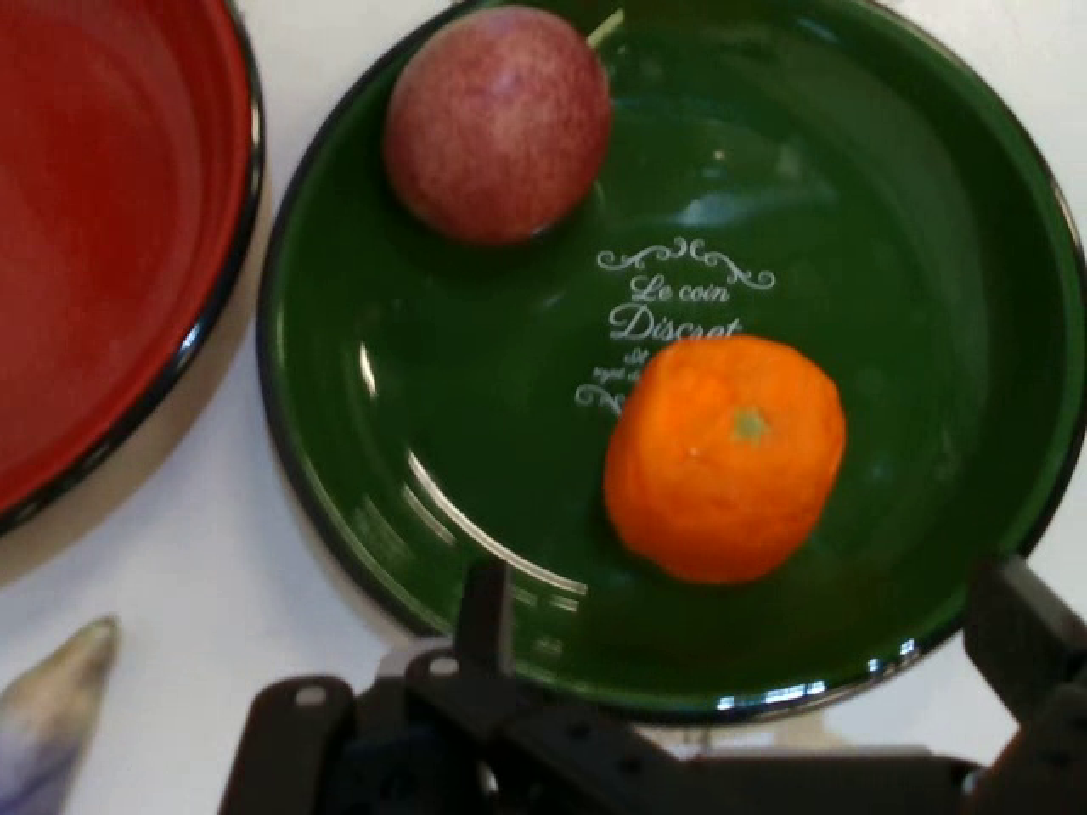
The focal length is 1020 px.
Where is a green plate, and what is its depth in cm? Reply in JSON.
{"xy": [427, 423], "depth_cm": 29.9}
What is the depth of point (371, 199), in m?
0.30
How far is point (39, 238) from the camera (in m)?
0.32
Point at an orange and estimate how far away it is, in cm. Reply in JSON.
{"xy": [724, 455], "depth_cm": 24.4}
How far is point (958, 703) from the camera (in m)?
0.28
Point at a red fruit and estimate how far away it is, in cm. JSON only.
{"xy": [498, 123], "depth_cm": 26.8}
